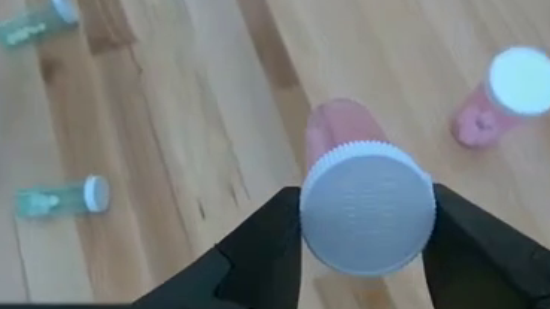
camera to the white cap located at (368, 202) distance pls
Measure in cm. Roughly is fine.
9 centimeters.
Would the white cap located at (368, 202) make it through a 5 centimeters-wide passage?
yes
